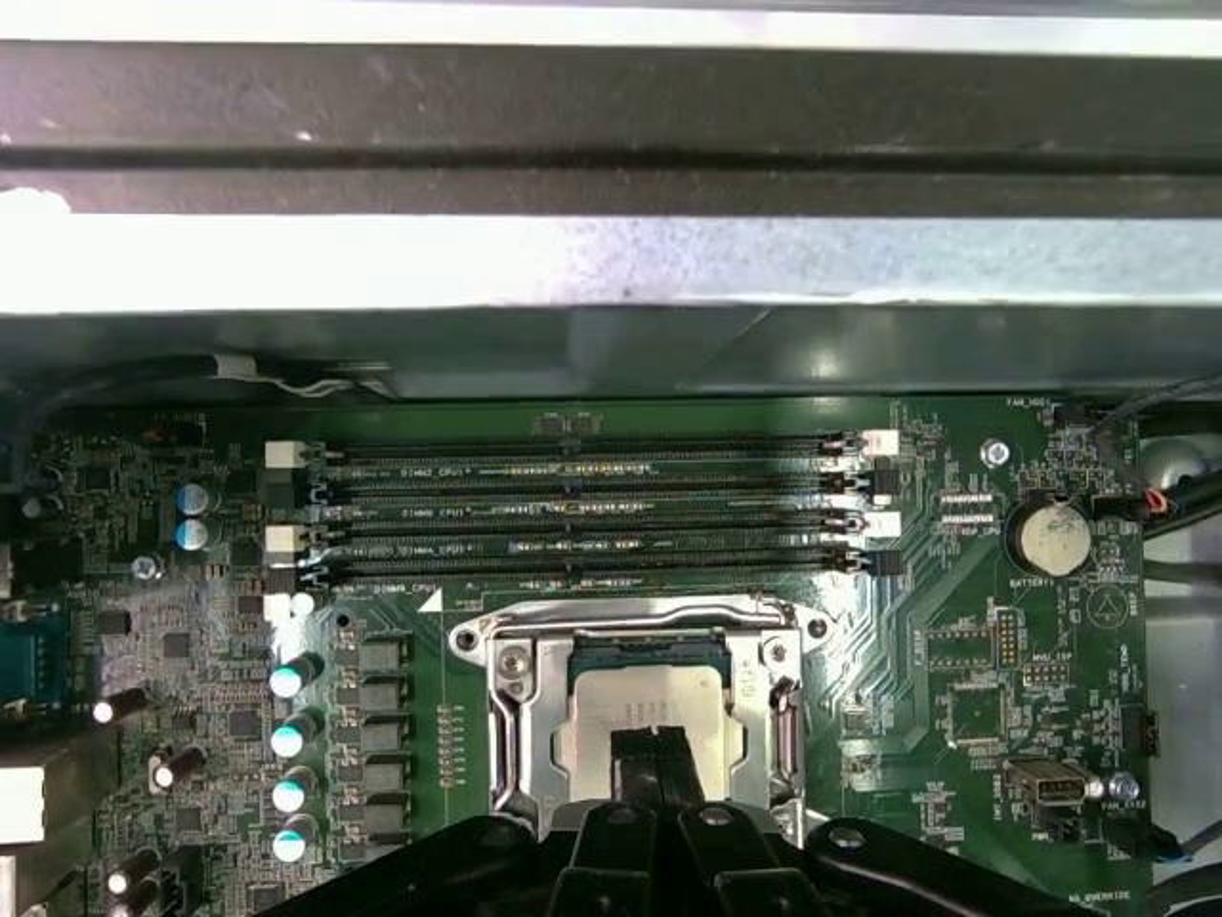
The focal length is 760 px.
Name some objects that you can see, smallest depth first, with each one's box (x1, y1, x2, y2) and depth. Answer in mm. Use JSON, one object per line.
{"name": "green motherboard", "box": [0, 397, 1157, 917], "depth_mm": 179}
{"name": "cylindrical capacitor", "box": [107, 846, 160, 896], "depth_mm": 183}
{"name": "cylindrical capacitor", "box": [92, 688, 149, 724], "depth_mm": 185}
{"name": "cylindrical capacitor", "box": [176, 518, 221, 552], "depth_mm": 187}
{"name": "cylindrical capacitor", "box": [174, 483, 218, 516], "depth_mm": 188}
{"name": "cylindrical capacitor", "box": [273, 814, 317, 864], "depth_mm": 188}
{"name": "cylindrical capacitor", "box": [271, 713, 319, 758], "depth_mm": 188}
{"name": "cylindrical capacitor", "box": [271, 766, 317, 814], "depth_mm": 188}
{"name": "cylindrical capacitor", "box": [21, 495, 63, 522], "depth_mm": 189}
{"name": "cylindrical capacitor", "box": [269, 653, 323, 699], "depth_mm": 189}
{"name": "cylindrical capacitor", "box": [153, 745, 206, 789], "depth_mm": 191}
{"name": "metal CPU socket bracket", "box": [449, 594, 829, 842], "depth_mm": 194}
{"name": "black cable", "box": [1088, 374, 1222, 495], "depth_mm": 208}
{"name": "black cable", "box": [1144, 472, 1222, 541], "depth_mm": 222}
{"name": "black cable", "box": [1142, 560, 1222, 588], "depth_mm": 230}

